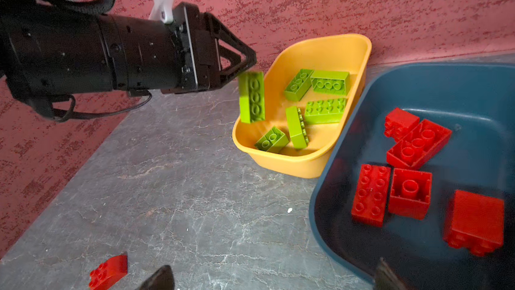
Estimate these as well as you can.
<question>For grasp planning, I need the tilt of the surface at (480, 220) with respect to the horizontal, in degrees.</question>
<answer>Roughly 2 degrees</answer>
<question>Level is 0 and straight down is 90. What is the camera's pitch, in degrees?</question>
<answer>Roughly 42 degrees</answer>
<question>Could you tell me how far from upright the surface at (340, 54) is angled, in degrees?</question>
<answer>Roughly 8 degrees</answer>
